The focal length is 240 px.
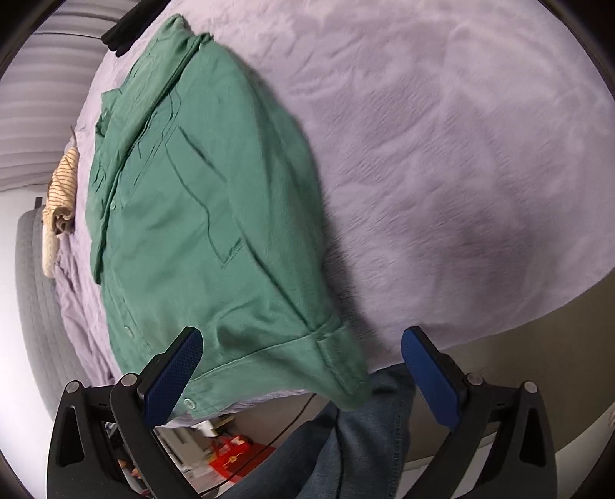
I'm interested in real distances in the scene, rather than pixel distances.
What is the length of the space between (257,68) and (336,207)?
12.1cm

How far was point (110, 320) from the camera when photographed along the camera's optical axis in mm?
298

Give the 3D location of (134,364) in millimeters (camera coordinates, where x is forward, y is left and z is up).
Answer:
(255, 243, -148)

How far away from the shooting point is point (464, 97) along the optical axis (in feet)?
0.24

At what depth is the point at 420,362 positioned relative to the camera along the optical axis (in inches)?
3.32

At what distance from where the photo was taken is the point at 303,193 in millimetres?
116

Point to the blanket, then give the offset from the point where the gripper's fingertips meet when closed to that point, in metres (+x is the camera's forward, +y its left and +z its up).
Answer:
[441, 153], offset (-0.044, -0.061, 0.085)

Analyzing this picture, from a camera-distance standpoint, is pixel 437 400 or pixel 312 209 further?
pixel 312 209

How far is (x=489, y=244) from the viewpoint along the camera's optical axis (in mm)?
84

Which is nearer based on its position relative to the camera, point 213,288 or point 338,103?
point 338,103

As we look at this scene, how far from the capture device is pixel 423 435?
69.3 centimetres

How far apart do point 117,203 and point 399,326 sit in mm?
379

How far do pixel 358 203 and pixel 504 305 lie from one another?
0.09m

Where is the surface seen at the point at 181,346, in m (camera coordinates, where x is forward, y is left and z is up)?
(0.088, 0.053, -0.037)

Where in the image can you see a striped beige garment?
(63, 180)

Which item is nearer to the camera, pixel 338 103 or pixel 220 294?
pixel 338 103

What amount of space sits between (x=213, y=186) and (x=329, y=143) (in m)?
0.07

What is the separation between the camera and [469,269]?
3.58 inches

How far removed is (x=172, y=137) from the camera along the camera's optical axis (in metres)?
0.16
